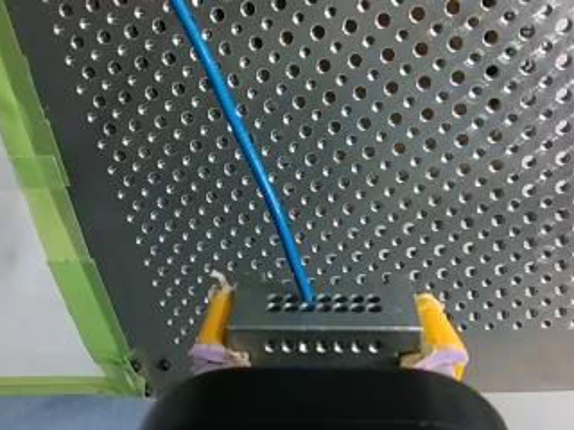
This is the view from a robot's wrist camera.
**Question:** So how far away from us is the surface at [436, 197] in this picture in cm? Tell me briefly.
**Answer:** 37.0 cm or so.

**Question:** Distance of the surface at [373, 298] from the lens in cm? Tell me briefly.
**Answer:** 11.9 cm from the camera.

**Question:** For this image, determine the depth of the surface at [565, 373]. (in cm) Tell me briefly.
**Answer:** Its depth is about 40.7 cm.

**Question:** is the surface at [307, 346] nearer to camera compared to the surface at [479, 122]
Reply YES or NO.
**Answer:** YES

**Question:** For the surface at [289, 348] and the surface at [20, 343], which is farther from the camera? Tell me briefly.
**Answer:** Farther: the surface at [20, 343]

